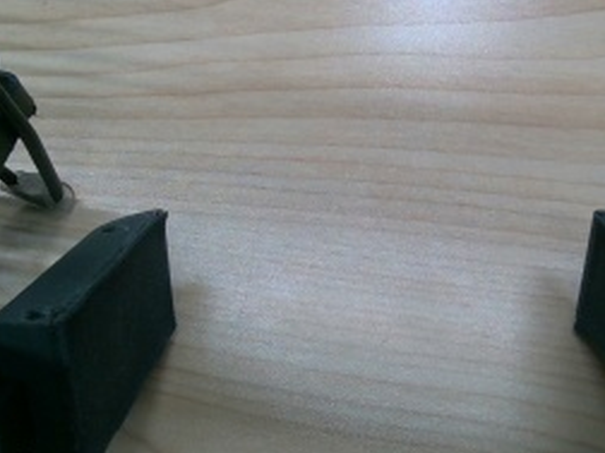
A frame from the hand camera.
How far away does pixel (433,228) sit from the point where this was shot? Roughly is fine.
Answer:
roughly 11 centimetres
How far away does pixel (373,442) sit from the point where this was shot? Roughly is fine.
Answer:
roughly 9 centimetres
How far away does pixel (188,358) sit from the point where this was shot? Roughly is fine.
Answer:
roughly 10 centimetres
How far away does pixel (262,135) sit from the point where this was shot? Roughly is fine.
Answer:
roughly 12 centimetres
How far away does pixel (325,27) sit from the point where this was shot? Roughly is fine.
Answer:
roughly 13 centimetres
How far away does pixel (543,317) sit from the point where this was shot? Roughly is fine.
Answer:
roughly 10 centimetres
